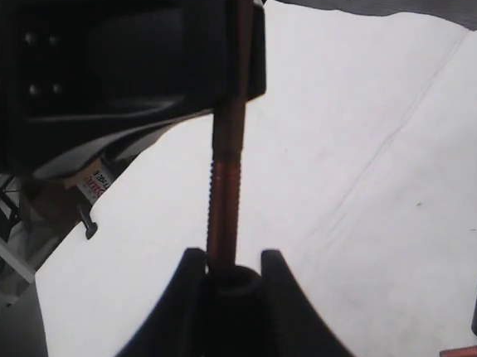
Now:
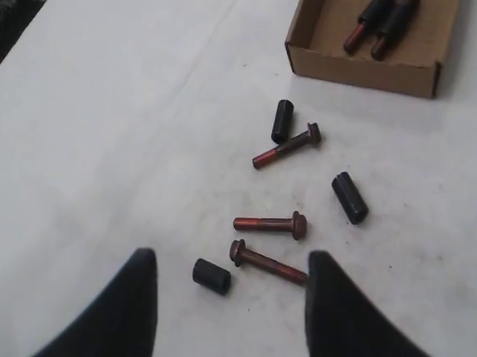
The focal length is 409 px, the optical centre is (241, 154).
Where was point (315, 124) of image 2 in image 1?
out of view
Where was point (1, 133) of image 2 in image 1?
[159, 204]
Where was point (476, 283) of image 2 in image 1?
out of view
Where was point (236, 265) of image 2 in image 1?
out of view
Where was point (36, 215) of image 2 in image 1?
hidden
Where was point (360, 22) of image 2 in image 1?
out of view
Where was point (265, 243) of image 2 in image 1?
out of view
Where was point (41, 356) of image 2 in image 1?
on the gripper
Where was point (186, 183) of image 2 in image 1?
[361, 314]
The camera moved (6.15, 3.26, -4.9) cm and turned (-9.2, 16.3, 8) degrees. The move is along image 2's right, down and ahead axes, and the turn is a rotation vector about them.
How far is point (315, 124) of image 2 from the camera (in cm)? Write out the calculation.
Match in image 1: out of view, so can't triangulate
Estimated depth: about 33.8 cm
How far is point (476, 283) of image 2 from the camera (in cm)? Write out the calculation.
Match in image 1: out of view, so can't triangulate
Estimated depth: about 25.8 cm
